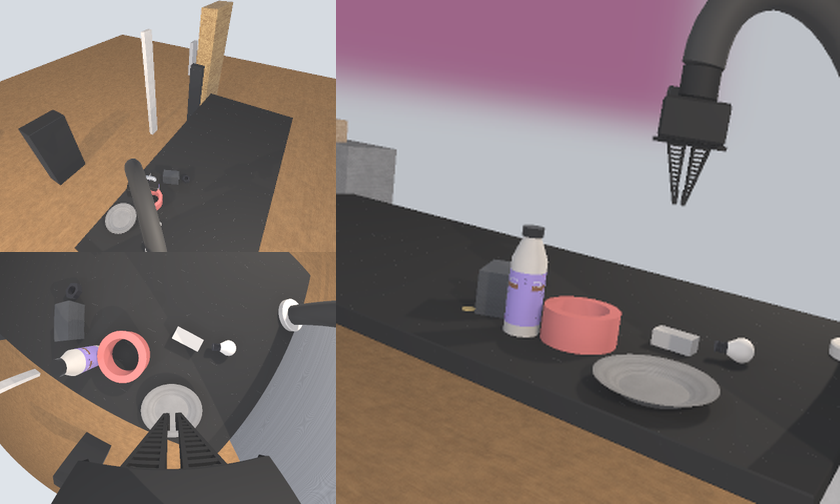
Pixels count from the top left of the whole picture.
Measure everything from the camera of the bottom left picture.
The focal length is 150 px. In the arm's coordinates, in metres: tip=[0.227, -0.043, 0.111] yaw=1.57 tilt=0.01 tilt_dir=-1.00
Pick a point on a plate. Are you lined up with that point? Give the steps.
Plate: at (171, 404)
Going straight down, the gripper lands at: (172, 368)
Error right in the image ≈ -0.004 m
Error up in the image ≈ -0.090 m
Image right, in the arm's axes = (cos(yaw), sin(yaw)) = (cos(1.57), sin(1.57)) = (0.001, 1.000)
Image up, in the arm's axes = (-sin(yaw), cos(yaw)) = (-1.000, 0.001)
Move = error right × image right + error up × image up = -0.004 × (0.001, 1.000) + (-0.090) × (-1.000, 0.001) = (0.090, -0.004) m
New position = tip + move = (0.227, -0.043) + (0.090, -0.004) = (0.317, -0.047) m
Distance to move = √(0.090² + (-0.004)²) = 0.090 m
Lined up (within 0.02 m)? 0.090 ≥ 0.02, so no
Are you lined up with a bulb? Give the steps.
Bulb: at (225, 347)
Going straight down, the gripper lands at: (172, 368)
Error right in the image ≈ 0.114 m
Error up in the image ≈ 0.047 m
Image right, in the arm's axes = (cos(yaw), sin(yaw)) = (cos(1.57), sin(1.57)) = (0.001, 1.000)
Image up, in the arm's axes = (-sin(yaw), cos(yaw)) = (-1.000, 0.001)
Move = error right × image right + error up × image up = 0.114 × (0.001, 1.000) + 0.047 × (-1.000, 0.001) = (-0.047, 0.114) m
New position = tip + move = (0.227, -0.043) + (-0.047, 0.114) = (0.180, 0.071) m
Distance to move = √((-0.047)² + 0.114²) = 0.123 m
Lined up (within 0.02 m)? 0.123 ≥ 0.02, so no
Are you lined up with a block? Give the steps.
Block: at (188, 338)
Going straight down, the gripper lands at: (172, 368)
Error right in the image ≈ 0.035 m
Error up in the image ≈ 0.065 m
Image right, in the arm's axes = (cos(yaw), sin(yaw)) = (cos(1.57), sin(1.57)) = (0.001, 1.000)
Image up, in the arm's axes = (-sin(yaw), cos(yaw)) = (-1.000, 0.001)
Move = error right × image right + error up × image up = 0.035 × (0.001, 1.000) + 0.065 × (-1.000, 0.001) = (-0.065, 0.035) m
New position = tip + move = (0.227, -0.043) + (-0.065, 0.035) = (0.162, -0.008) m
Distance to move = √((-0.065)² + 0.035²) = 0.074 m
Lined up (within 0.02 m)? 0.074 ≥ 0.02, so no
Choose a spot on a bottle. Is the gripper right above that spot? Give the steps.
Bottle: at (75, 361)
Going straight down, the gripper lands at: (172, 368)
Error right in the image ≈ -0.164 m
Error up in the image ≈ 0.043 m
Image right, in the arm's axes = (cos(yaw), sin(yaw)) = (cos(1.57), sin(1.57)) = (0.001, 1.000)
Image up, in the arm's axes = (-sin(yaw), cos(yaw)) = (-1.000, 0.001)
Move = error right × image right + error up × image up = -0.164 × (0.001, 1.000) + 0.043 × (-1.000, 0.001) = (-0.043, -0.164) m
New position = tip + move = (0.227, -0.043) + (-0.043, -0.164) = (0.184, -0.207) m
Distance to move = √((-0.043)² + (-0.164)²) = 0.170 m
Lined up (within 0.02 m)? 0.170 ≥ 0.02, so no
